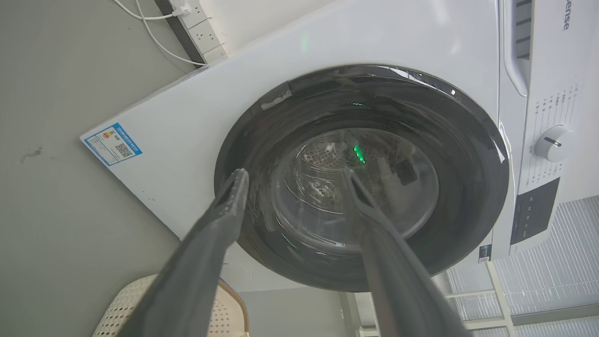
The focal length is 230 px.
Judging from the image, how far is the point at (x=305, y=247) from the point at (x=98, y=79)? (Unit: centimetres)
65.4 cm
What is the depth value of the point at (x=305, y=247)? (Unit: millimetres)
512 mm
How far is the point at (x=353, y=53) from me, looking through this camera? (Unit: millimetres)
296 mm
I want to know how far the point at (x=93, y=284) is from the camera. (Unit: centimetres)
41.5 cm
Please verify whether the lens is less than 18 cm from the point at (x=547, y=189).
no
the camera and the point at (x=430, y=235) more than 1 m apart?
no
